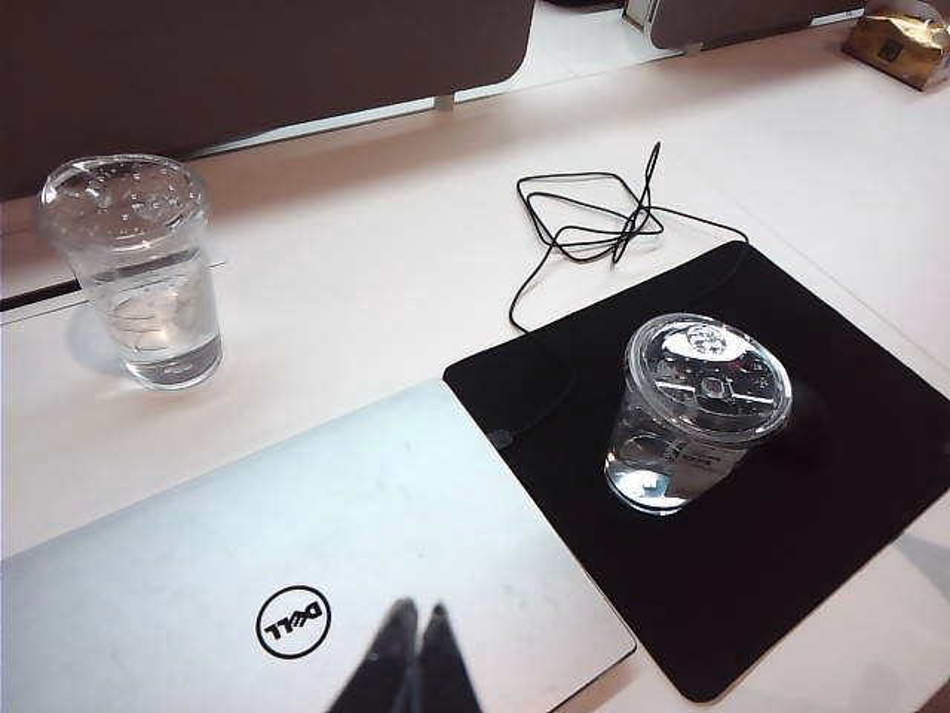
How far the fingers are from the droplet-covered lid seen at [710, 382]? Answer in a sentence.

The distance separating the droplet-covered lid seen at [710, 382] from the fingertips is 329 millimeters.

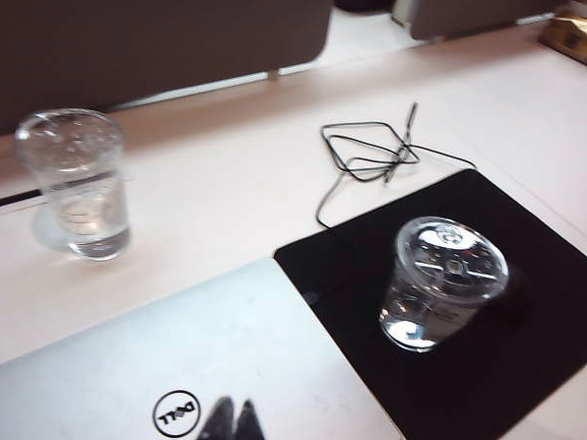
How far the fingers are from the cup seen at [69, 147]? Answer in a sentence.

The distance separating the cup seen at [69, 147] from the fingertips is 383 millimeters.

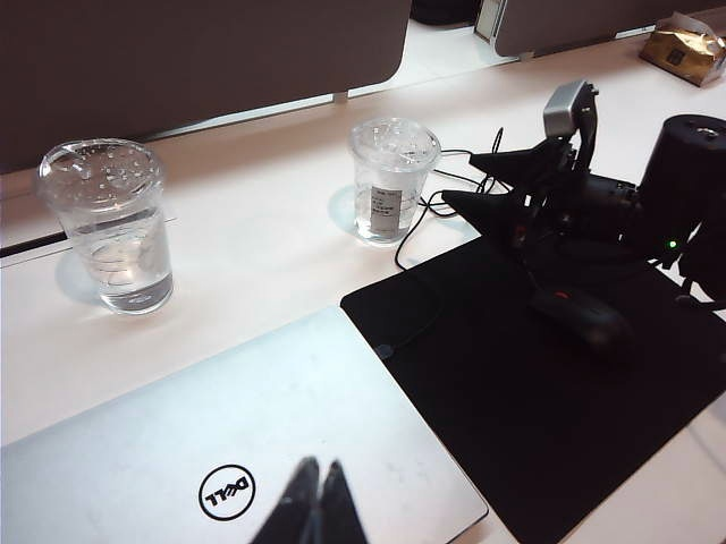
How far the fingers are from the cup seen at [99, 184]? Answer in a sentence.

The distance separating the cup seen at [99, 184] from the fingertips is 385 millimeters.

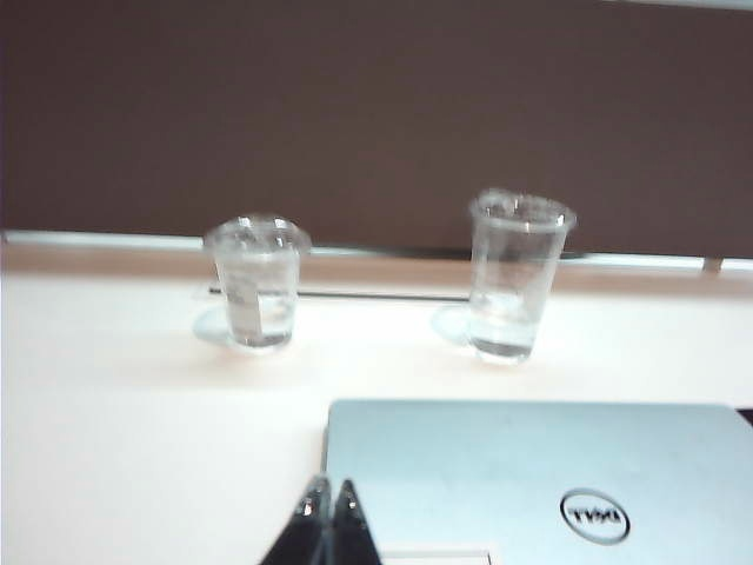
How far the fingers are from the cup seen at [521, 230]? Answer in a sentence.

The distance separating the cup seen at [521, 230] from the fingertips is 388 millimeters.

